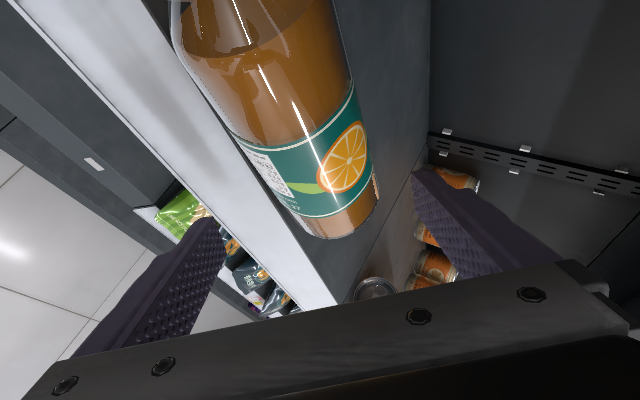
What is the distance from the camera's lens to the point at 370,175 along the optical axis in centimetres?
21.5

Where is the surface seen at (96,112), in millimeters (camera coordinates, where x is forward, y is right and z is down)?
(508, -322, -126)

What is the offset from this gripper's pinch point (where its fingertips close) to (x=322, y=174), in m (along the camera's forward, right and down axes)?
(-0.008, 0.004, -0.020)

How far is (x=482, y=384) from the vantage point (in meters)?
0.050

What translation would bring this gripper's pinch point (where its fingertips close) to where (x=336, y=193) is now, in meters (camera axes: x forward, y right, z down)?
(0.009, 0.012, -0.011)

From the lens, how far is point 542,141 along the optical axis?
1.541 ft

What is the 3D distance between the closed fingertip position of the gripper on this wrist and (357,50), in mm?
167

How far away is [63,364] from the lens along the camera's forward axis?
0.253 ft

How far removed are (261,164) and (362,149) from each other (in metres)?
0.056

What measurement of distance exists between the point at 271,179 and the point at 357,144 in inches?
1.93

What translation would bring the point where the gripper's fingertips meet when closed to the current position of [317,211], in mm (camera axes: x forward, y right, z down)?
(20, 1, -1)

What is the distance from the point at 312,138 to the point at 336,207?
60 millimetres

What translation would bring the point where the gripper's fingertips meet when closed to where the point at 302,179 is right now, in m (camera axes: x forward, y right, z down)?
(-0.008, -0.006, -0.018)

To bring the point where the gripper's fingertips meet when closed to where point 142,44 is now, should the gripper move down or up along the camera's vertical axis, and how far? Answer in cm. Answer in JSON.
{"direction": "up", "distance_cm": 7.3}

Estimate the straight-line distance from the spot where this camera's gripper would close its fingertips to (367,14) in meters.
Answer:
0.188

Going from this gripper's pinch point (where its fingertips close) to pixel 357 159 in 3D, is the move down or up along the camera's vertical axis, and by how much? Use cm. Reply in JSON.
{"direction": "up", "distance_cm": 3.0}

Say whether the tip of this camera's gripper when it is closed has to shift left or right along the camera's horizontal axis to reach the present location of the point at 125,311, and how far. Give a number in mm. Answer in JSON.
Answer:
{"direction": "left", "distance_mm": 60}

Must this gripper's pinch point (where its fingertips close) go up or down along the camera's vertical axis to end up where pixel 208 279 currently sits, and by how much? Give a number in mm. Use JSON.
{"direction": "down", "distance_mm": 29}

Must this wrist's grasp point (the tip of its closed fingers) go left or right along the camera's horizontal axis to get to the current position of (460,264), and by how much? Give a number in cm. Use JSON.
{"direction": "right", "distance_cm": 5.2}

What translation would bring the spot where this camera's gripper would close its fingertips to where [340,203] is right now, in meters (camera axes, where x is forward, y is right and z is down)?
(0.018, 0.014, -0.006)
